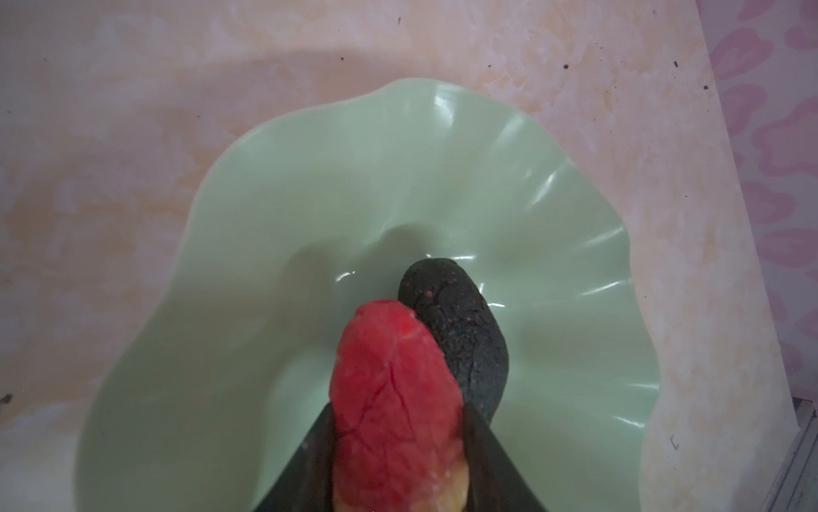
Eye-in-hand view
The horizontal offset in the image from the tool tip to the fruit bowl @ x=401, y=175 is 2 mm right.
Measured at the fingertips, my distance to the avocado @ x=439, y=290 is 52 mm.
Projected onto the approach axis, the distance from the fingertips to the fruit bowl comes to 72 mm.
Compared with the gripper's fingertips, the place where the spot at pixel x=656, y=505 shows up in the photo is lower.
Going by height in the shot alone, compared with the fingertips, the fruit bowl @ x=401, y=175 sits higher.
